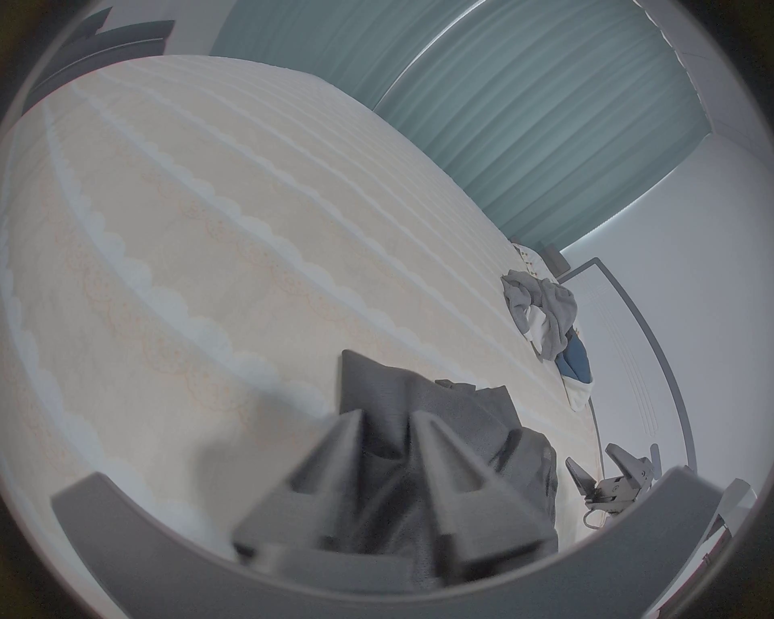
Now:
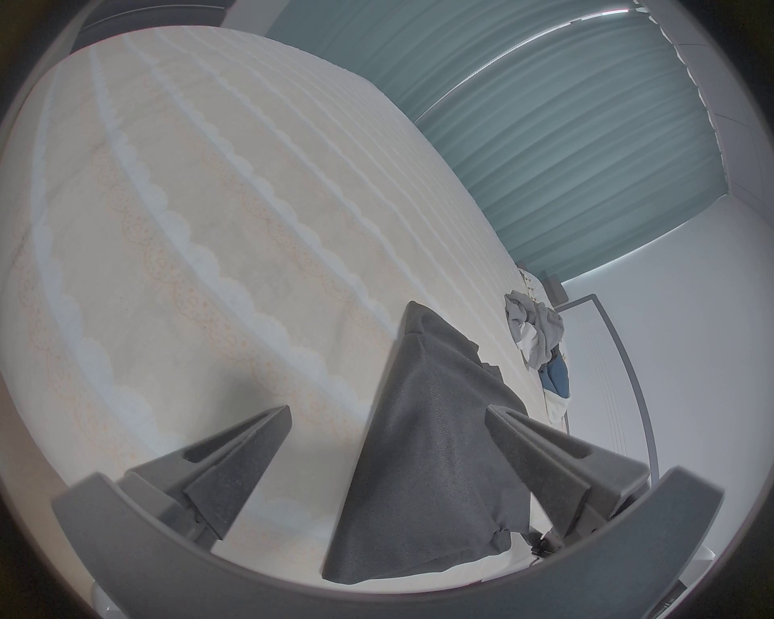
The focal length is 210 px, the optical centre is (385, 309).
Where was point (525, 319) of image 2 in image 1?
[530, 303]
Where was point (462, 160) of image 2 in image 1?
[433, 138]
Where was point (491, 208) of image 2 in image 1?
[472, 185]
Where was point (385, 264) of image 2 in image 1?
[280, 280]
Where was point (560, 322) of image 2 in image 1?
[571, 298]
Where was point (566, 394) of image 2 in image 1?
[588, 378]
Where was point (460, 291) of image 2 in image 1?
[435, 290]
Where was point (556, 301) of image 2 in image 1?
[558, 272]
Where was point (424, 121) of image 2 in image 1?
[385, 105]
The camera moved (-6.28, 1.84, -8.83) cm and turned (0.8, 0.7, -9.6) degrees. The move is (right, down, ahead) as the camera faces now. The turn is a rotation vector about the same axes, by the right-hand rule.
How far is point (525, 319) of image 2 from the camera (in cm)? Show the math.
Match in image 1: (530, 303)
Lens distortion: too large to triangulate
Estimated depth: about 52.0 cm
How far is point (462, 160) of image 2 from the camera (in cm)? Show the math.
Match in image 1: (433, 138)
Lens distortion: too large to triangulate
Estimated depth: about 118.5 cm
